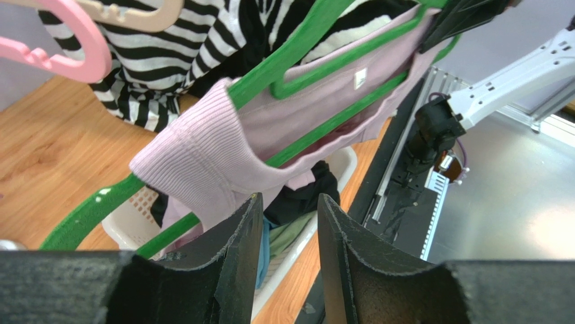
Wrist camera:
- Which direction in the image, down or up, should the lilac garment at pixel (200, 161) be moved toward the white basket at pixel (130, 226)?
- Down
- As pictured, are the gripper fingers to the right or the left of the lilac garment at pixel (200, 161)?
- Right
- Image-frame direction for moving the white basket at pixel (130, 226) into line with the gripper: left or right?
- Right
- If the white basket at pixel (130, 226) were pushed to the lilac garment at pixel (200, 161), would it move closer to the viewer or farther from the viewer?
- Closer
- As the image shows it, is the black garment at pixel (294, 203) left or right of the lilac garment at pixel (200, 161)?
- Right
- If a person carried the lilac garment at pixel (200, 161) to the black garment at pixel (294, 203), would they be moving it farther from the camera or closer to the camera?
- Farther
